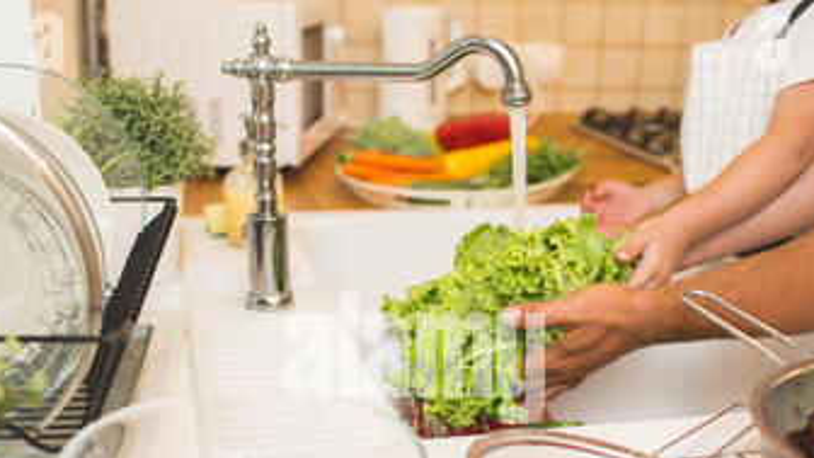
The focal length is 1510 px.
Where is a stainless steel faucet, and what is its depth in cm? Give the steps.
Pixel: (265, 132)
Edge pixels: (248, 216), (480, 35)
Apparent size = sqrt((480 - 248)^2 + (216 - 35)^2) = 294 px
Physical size ≈ 27.5 cm
Distance from the camera = focal length * physical size / apparent size = 1510 * 27.5 / 294 = 141.2 cm
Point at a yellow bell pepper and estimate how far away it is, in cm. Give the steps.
Pixel: (478, 158)
Edge pixels: (444, 168), (539, 141)
Apparent size = sqrt((539 - 444)^2 + (168 - 141)^2) = 99 px
Physical size ≈ 13.3 cm
Distance from the camera = focal length * physical size / apparent size = 1510 * 13.3 / 99 = 202.9 cm
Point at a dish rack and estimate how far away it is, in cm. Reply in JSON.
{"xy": [102, 374], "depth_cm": 111.6}
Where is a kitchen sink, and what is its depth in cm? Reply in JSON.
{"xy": [606, 391], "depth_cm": 161.0}
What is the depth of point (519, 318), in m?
1.278
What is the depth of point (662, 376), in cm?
162.7
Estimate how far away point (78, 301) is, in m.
1.093
